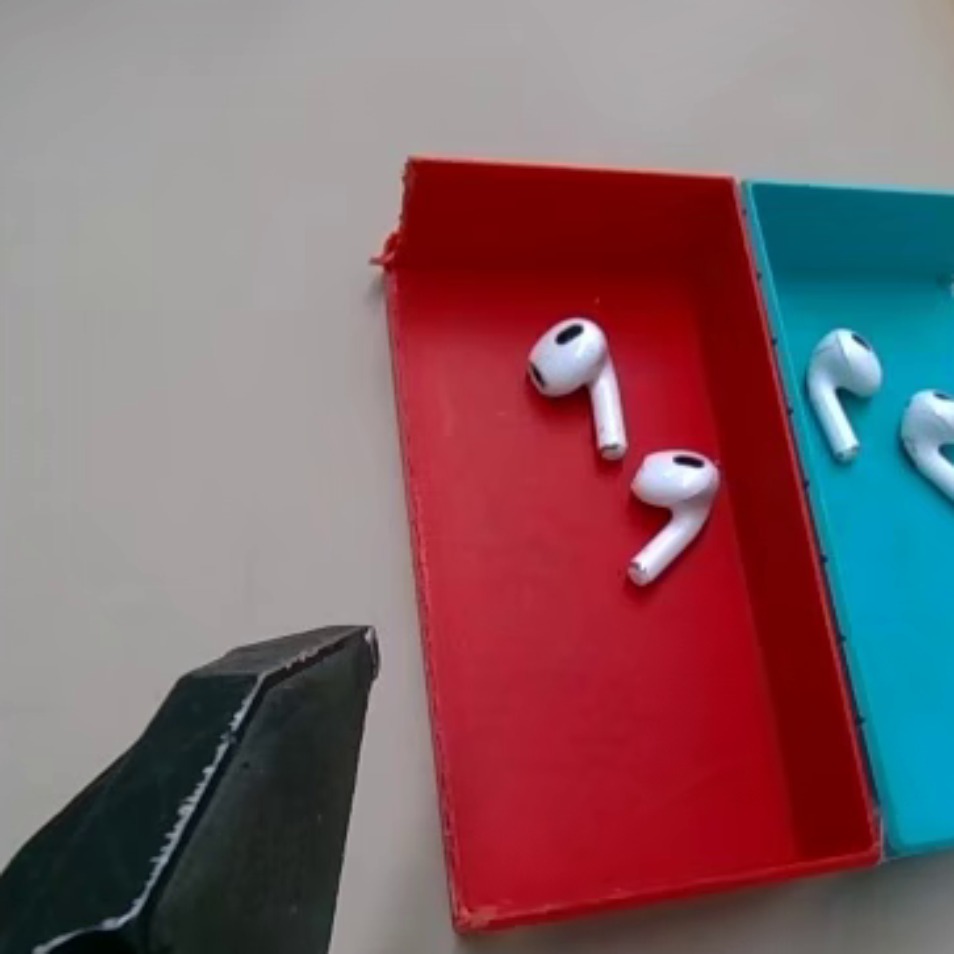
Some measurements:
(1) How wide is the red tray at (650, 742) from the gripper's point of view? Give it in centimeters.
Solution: about 7.9 cm
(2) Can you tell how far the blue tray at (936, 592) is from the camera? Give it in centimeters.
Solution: about 24.1 cm
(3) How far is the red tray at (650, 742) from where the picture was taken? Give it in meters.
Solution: about 0.209 m
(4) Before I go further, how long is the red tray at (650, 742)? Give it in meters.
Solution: about 0.148 m
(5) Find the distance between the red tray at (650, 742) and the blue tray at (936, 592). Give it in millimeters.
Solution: about 80 mm
